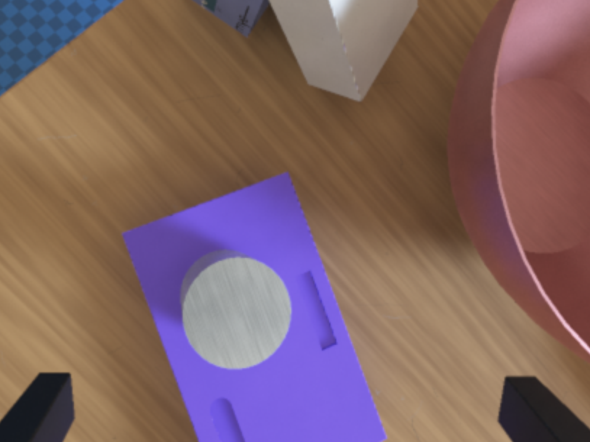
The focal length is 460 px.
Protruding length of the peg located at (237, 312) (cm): 4.7cm
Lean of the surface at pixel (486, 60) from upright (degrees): 6°
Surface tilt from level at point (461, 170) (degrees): 71°
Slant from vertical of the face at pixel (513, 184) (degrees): 90°
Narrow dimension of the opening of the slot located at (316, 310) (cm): 1.0cm
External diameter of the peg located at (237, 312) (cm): 4.7cm
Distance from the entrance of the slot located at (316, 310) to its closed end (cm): 0.3cm
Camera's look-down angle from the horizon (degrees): 75°
